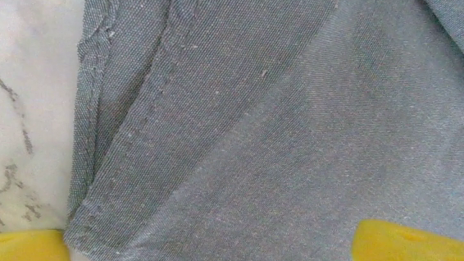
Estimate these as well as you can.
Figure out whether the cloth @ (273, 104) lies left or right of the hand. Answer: Right
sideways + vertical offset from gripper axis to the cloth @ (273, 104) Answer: Right by 2.0cm / up by 3.4cm
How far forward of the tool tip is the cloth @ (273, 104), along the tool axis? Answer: 2.0cm
